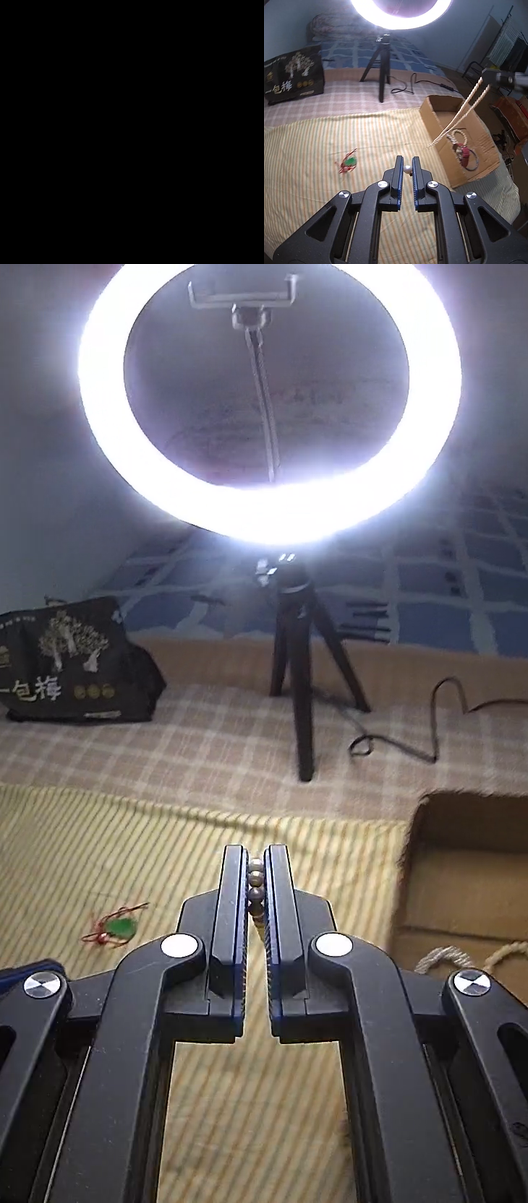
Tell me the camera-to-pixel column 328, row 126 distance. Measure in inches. Looks like 10.7 inches.
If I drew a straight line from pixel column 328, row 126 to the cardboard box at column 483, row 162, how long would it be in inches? I'd say 17.6 inches.
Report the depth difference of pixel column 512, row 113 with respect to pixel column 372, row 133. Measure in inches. About 29.6 inches.
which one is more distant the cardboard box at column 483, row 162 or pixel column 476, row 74 Pixel column 476, row 74.
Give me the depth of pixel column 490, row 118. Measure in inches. 46.3 inches.
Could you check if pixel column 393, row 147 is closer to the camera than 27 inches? Yep
